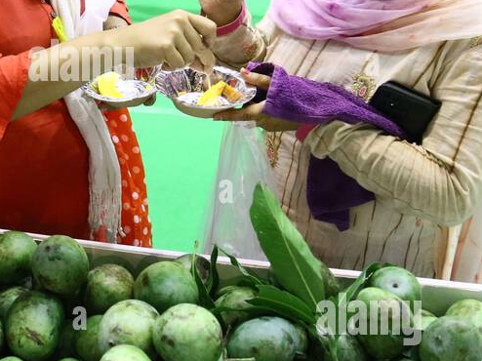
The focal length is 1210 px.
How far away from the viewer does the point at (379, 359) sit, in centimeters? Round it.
129 cm
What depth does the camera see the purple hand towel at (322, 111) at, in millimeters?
1536 mm
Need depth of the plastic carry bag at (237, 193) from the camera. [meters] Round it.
1.87 m
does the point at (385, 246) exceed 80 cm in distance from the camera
yes
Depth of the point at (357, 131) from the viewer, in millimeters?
1543 mm
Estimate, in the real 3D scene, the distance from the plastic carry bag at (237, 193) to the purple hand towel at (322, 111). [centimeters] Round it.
36 cm
